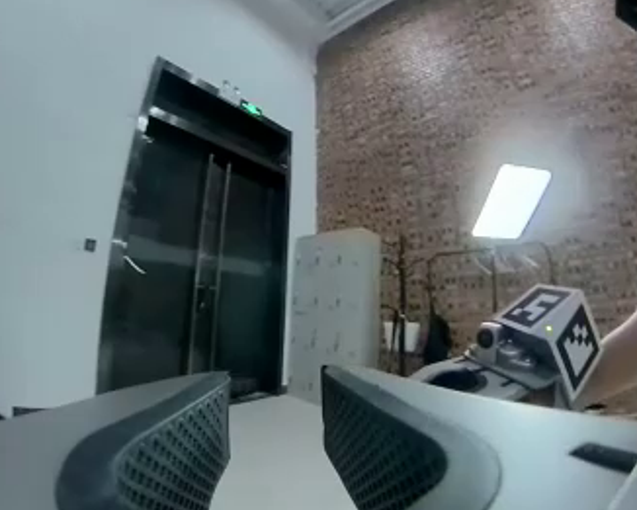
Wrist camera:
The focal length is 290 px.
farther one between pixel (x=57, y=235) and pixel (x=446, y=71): Pixel (x=446, y=71).
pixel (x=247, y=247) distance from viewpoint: 316 centimeters.
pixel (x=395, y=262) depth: 311 centimeters.
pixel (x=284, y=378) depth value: 318 centimeters.
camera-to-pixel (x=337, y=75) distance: 399 centimeters.
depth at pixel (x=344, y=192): 364 centimeters.
